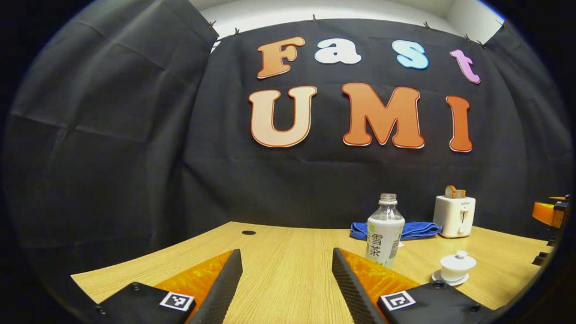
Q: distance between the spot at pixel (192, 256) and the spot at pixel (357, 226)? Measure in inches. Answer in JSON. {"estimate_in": 24.4}
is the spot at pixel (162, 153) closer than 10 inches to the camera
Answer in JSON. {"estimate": false}
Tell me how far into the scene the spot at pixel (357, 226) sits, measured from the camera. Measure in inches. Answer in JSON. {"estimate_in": 27.9}
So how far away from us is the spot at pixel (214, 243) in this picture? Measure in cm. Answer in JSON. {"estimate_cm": 50.1}
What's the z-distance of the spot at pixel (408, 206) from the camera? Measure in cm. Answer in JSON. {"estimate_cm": 71.2}
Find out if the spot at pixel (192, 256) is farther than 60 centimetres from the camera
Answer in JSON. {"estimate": false}
